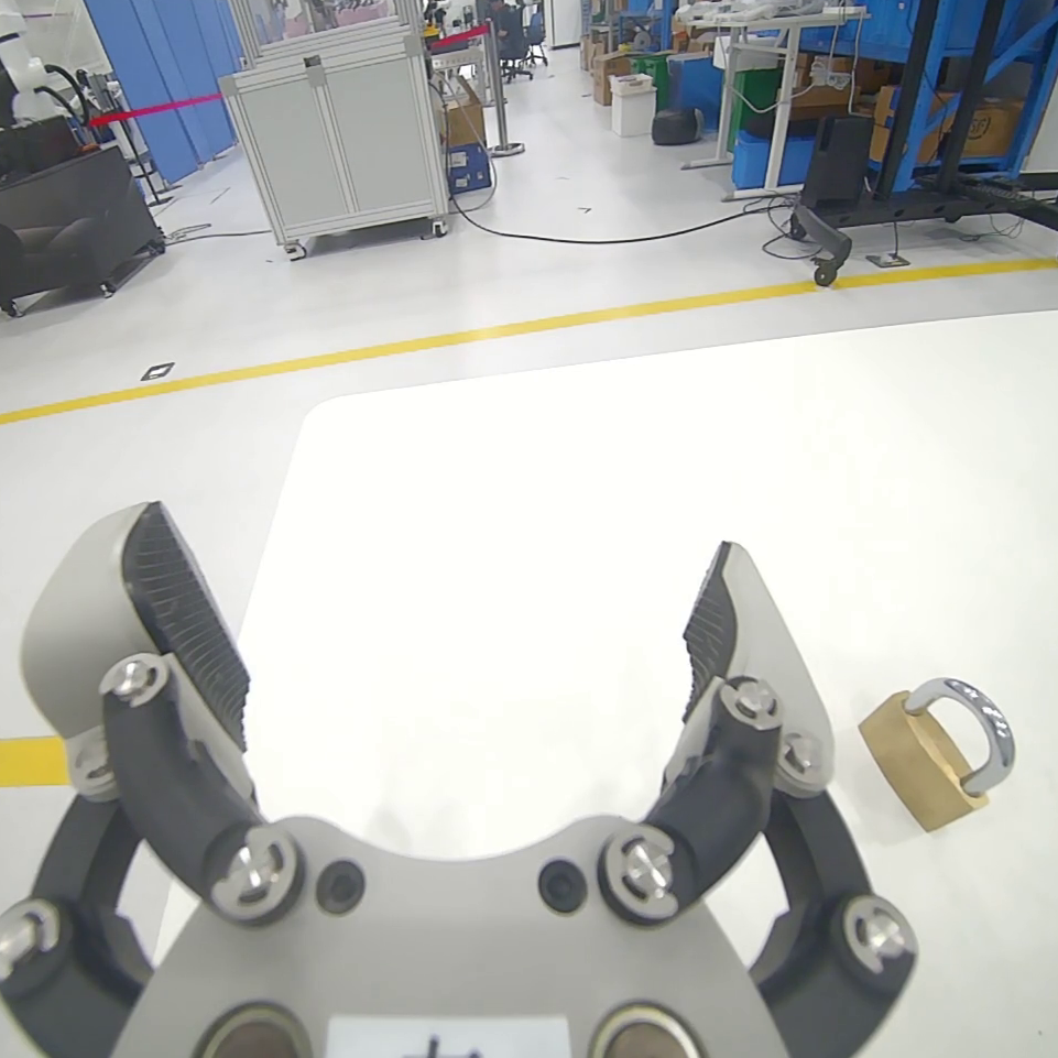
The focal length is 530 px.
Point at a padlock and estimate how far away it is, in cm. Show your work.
Position in the image: (936, 752)
Edge pixels: (911, 690), (980, 808)
Apparent size = √((980 - 911)² + (808 - 690)²) = 137 px
Actual size ≈ 4.7 cm
Distance from the camera = focal length · actual size / apparent size = 530 · 4.7 / 137 = 18.2 cm
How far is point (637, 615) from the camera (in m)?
0.28
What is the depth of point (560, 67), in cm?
639.9
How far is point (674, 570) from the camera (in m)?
0.29
